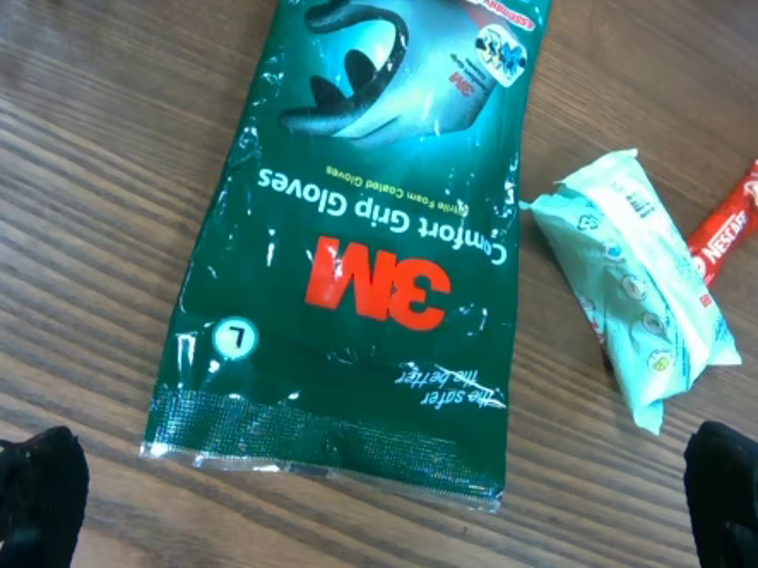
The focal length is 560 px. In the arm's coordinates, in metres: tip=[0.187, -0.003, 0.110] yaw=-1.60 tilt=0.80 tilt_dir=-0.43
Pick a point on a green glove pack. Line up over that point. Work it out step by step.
Green glove pack: pixel (337, 356)
Spot straight below the gripper: (273, 432)
Offset right in the picture ≈ 0.022 m
Offset up in the picture ≈ 0.028 m
Picture right, in the arm's axes = (cos(yaw), sin(yaw)) = (cos(-1.60), sin(-1.60)) = (-0.029, -1.000)
Picture up, in the arm's axes = (-sin(yaw), cos(yaw)) = (1.000, -0.029)
Move = offset right * picture right + offset up * picture up = 0.022 * (-0.029, -1.000) + 0.028 * (1.000, -0.029) = (0.027, -0.023) m
Goal = tip + move = (0.187, -0.003) + (0.027, -0.023) = (0.214, -0.026) m
Distance to move = sqrt(0.027^2 + (-0.023)^2) = 0.035 m
Lined up to begin with (within 0.02 m)? 0.035 >= 0.02, so no
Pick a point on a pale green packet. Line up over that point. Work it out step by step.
Pale green packet: pixel (604, 219)
Spot straight below the gripper: (273, 432)
Offset right in the picture ≈ 0.139 m
Offset up in the picture ≈ 0.092 m
Picture right, in the arm's axes = (cos(yaw), sin(yaw)) = (cos(-1.60), sin(-1.60)) = (-0.029, -1.000)
Picture up, in the arm's axes = (-sin(yaw), cos(yaw)) = (1.000, -0.029)
Move = offset right * picture right + offset up * picture up = 0.139 * (-0.029, -1.000) + 0.092 * (1.000, -0.029) = (0.088, -0.142) m
Goal = tip + move = (0.187, -0.003) + (0.088, -0.142) = (0.275, -0.145) m
Distance to move = sqrt(0.088^2 + (-0.142)^2) = 0.167 m
Lined up to begin with (within 0.02 m)? 0.167 >= 0.02, so no
